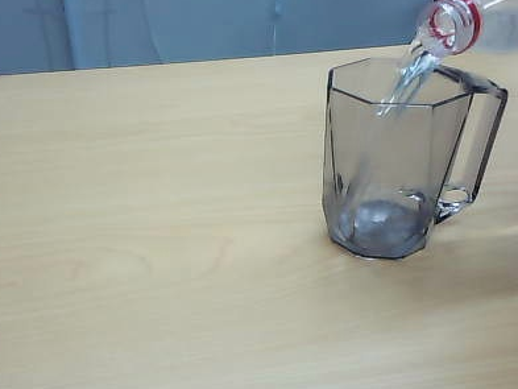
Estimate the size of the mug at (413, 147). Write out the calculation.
Physical size: about 10.2 cm
Opposite edges: (407, 255), (417, 87)
Size in pixels = sqrt((417 - 407)^2 + (255 - 87)^2) = 168 px
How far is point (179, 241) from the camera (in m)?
0.387
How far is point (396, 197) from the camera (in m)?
0.338
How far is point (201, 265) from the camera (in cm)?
36.5
